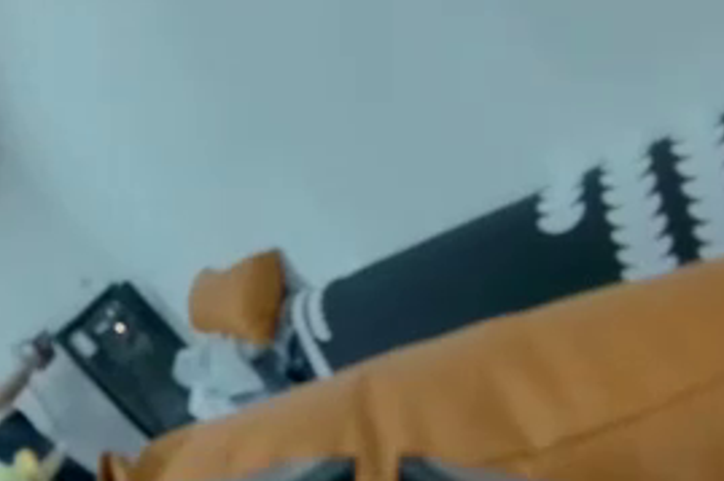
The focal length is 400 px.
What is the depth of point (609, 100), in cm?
31.4
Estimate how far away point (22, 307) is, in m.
1.725
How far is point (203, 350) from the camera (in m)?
0.827
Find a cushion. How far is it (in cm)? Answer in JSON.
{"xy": [238, 299], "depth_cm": 75.4}
